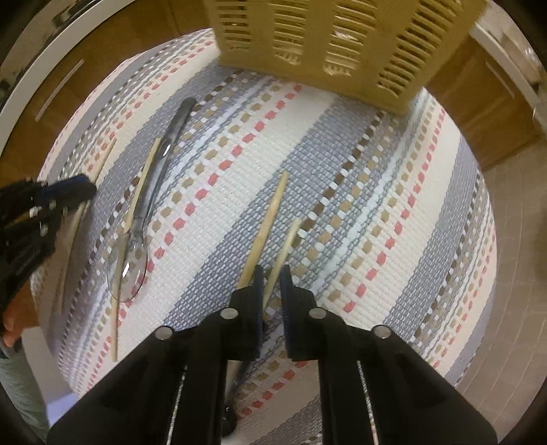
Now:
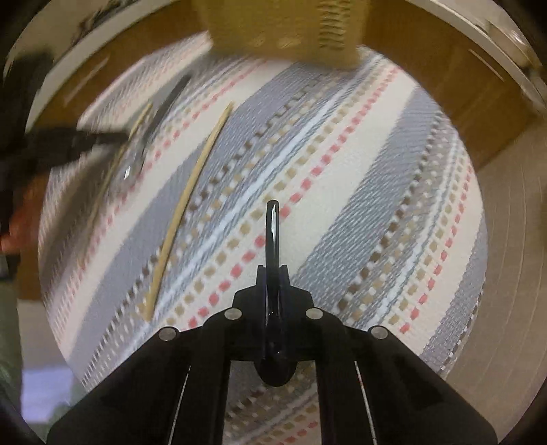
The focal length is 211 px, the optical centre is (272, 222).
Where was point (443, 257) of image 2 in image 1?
[469, 306]
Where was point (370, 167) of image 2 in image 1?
[430, 236]
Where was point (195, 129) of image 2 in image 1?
[235, 185]
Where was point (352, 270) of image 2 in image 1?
[408, 335]
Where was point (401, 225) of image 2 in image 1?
[447, 287]
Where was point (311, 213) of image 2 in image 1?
[382, 294]
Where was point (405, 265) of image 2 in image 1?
[444, 320]
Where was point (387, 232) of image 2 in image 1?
[438, 296]
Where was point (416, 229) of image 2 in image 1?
[456, 288]
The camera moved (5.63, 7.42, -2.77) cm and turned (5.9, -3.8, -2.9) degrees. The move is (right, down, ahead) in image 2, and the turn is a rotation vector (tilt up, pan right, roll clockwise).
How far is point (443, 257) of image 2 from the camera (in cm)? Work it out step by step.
Same point in image 1: (469, 306)
Lens distortion: too large to triangulate
Depth ≈ 12.7 cm
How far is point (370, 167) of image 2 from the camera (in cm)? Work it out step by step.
Same point in image 1: (430, 236)
Lens distortion: too large to triangulate
Depth ≈ 15.0 cm
